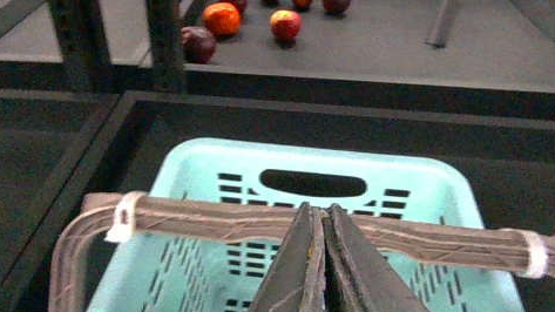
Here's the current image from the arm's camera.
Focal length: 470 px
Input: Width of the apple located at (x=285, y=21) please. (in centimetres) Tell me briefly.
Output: For the apple located at (x=285, y=21), the width is 7.0 centimeters.
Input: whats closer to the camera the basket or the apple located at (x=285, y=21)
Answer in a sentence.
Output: Between the basket and the apple located at (x=285, y=21), the one more in the foreground is the basket.
